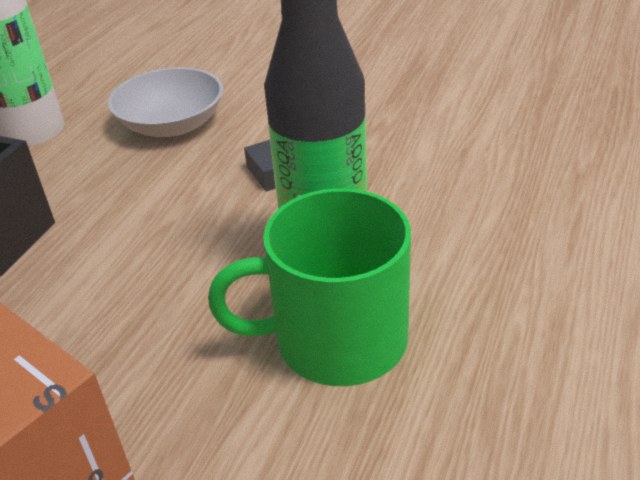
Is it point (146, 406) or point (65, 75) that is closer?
point (146, 406)

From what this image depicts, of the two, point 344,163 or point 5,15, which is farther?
point 5,15

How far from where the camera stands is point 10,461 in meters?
0.202

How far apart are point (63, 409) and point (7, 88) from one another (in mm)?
501

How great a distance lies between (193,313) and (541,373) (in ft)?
0.733

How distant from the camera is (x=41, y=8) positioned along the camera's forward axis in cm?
92.2

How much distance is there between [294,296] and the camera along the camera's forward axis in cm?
40.8

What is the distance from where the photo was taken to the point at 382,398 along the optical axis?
0.436 m

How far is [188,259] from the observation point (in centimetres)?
54.2

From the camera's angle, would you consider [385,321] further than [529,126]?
No

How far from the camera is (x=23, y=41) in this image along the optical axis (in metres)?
0.626

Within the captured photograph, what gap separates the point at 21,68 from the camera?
2.078ft

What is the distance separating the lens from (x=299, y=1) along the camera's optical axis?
401 millimetres

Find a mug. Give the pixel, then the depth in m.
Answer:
[331, 311], 0.405 m

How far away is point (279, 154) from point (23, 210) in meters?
0.214

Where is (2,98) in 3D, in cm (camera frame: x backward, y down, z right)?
(-64.3, -12.1, -27.1)

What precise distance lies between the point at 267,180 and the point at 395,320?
207 millimetres

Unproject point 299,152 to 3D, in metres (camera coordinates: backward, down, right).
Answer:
(-0.446, -0.052, -0.012)
